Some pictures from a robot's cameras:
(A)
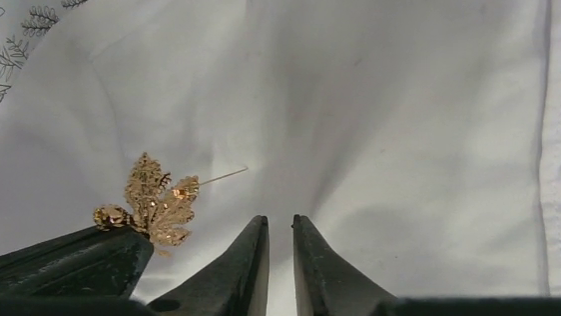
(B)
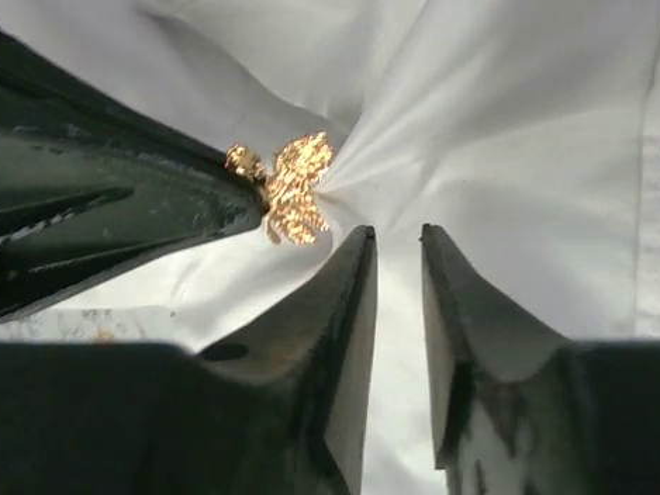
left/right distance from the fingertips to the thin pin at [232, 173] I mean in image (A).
0.8 inches to the left.
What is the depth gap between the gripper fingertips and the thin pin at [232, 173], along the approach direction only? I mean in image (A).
1.6 inches.
